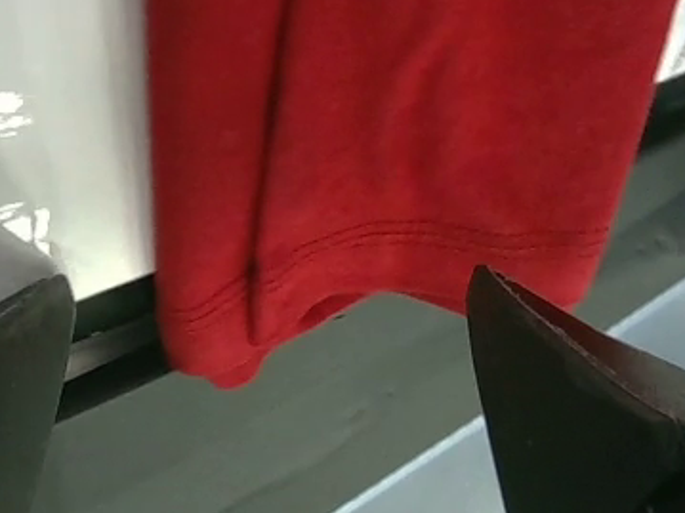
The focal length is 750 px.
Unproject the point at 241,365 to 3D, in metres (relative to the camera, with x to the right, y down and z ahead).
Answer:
(-0.026, 0.027, 0.189)

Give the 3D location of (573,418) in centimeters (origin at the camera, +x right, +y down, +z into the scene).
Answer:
(2.9, 2.0, 10.0)

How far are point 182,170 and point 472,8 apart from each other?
0.07 metres

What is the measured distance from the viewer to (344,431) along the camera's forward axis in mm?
262

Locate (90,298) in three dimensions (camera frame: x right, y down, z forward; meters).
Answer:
(-0.053, 0.009, 0.154)

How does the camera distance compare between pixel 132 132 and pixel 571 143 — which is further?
pixel 571 143

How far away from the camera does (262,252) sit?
6.61 inches

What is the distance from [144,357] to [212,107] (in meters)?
0.07

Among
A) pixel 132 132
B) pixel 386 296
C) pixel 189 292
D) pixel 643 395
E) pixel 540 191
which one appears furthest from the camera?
pixel 386 296

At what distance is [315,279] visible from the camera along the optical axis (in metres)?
0.19

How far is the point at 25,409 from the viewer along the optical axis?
12.2cm

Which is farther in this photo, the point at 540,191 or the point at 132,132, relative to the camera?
the point at 540,191

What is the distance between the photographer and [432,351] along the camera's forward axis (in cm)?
27.2

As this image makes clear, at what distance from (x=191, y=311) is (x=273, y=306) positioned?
22 millimetres

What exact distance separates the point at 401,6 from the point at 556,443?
87 millimetres

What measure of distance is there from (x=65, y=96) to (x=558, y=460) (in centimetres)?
9.4

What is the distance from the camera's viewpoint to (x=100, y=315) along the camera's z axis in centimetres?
15.8

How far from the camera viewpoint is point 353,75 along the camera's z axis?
15.2 centimetres

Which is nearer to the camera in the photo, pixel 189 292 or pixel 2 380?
pixel 2 380

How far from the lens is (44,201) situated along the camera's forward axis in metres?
0.13

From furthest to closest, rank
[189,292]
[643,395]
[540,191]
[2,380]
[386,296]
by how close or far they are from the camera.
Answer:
[386,296], [540,191], [189,292], [2,380], [643,395]

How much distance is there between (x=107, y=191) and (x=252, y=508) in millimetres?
145

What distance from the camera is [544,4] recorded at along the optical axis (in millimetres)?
165
